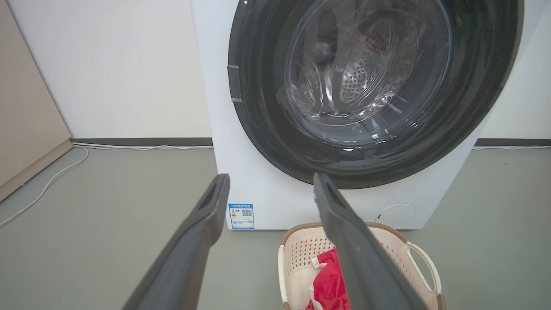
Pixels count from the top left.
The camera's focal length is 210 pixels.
Not the pixel distance, the real one: how far is the laundry basket at (297, 249) from the surface at (333, 128)? Reply in plain English.
The laundry basket at (297, 249) and the surface at (333, 128) are 306 millimeters apart.
Where along the depth axis is the surface at (41, 259), counting from the camera? Reply in plain English.
The depth of the surface at (41, 259) is 578 millimeters.
The surface at (427, 32) and the laundry basket at (297, 249): which is further from the camera? Reply in plain English.
Comparing how far the surface at (427, 32) and the laundry basket at (297, 249) are from the camera, the farther is the laundry basket at (297, 249).
If you measured straight from the surface at (119, 249) to the surface at (427, 32) with a ruler, what would you get? Reply in plain English.
The straight-line distance between the surface at (119, 249) and the surface at (427, 32) is 922 millimeters.
